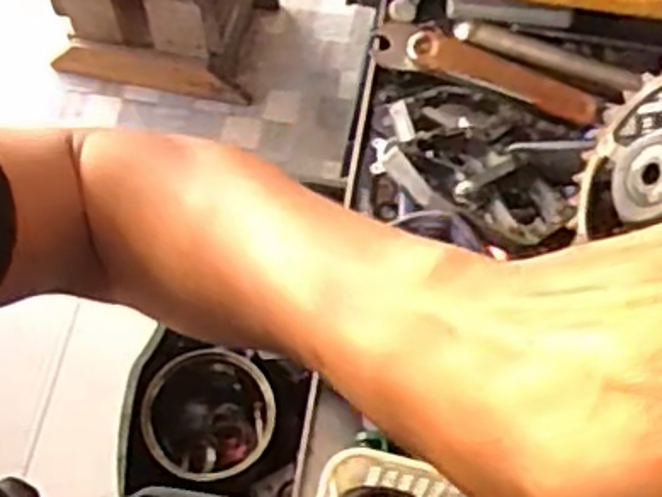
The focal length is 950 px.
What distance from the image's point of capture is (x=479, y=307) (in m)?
0.257

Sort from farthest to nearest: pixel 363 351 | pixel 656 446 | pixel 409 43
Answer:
pixel 409 43 → pixel 363 351 → pixel 656 446

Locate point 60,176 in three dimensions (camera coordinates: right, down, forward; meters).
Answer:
(-0.111, -0.030, 0.385)

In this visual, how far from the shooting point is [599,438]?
20.1 centimetres

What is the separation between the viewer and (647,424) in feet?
0.635

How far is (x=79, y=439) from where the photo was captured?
1440 mm

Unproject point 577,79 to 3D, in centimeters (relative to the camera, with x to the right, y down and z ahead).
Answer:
(19.0, -13.1, 74.3)

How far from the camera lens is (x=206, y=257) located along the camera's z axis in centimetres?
34.3

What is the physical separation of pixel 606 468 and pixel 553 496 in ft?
0.054

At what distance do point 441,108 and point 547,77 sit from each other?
87 millimetres

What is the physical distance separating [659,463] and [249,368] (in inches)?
22.88

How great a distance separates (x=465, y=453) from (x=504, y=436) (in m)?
0.019

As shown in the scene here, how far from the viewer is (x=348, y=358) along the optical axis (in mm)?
279

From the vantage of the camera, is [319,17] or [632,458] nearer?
[632,458]

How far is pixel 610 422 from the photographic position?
20.0 centimetres

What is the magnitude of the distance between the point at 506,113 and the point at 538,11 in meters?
0.089

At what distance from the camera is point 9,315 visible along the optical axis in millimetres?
1423

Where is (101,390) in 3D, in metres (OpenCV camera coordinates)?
(-0.349, 0.215, 1.442)

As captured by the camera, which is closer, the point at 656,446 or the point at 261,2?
the point at 656,446

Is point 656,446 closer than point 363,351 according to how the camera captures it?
Yes

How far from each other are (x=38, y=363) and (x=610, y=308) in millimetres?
1325

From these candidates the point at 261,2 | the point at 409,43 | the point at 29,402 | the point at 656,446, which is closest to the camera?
the point at 656,446

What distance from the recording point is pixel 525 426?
21.6 centimetres
